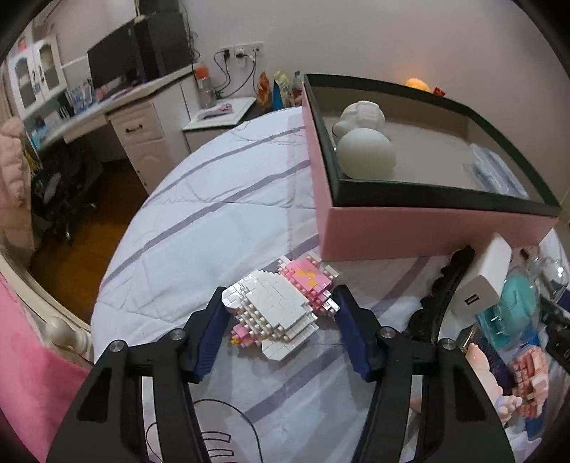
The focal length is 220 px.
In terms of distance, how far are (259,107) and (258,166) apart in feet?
3.469

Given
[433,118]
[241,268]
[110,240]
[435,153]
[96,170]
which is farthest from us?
[96,170]

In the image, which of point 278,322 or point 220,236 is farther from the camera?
point 220,236

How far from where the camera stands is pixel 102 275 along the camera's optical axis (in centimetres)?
93.7

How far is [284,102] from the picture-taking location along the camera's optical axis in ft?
2.942

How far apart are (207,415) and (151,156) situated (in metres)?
1.107

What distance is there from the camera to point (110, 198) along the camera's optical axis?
1.339 meters

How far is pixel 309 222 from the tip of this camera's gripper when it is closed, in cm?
5.0

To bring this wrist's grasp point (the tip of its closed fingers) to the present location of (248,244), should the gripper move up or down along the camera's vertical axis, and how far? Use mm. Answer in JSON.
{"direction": "up", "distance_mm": 29}

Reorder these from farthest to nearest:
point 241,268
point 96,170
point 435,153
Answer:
point 96,170 → point 435,153 → point 241,268

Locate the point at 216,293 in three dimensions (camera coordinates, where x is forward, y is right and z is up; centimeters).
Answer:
(10.5, -3.2, -3.0)

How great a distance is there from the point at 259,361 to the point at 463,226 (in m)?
0.136

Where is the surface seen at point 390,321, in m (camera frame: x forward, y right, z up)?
(0.100, 0.059, -0.046)

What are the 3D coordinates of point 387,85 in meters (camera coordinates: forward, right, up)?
(0.220, 0.146, 0.201)

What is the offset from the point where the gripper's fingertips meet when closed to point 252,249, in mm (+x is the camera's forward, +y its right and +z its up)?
(3, -17, 25)

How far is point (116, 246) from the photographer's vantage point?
3.456ft

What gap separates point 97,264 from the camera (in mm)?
981

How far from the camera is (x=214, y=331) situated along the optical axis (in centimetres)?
8.7

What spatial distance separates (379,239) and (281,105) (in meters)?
1.007

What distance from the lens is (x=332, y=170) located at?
98 millimetres

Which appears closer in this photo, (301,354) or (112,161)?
(301,354)

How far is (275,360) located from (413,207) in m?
0.094

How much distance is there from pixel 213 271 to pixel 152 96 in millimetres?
931

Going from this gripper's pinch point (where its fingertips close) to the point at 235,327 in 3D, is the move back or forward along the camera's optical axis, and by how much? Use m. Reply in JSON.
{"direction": "back", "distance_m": 0.035}

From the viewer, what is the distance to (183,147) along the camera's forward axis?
38.07 inches

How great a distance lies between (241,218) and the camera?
0.491 ft
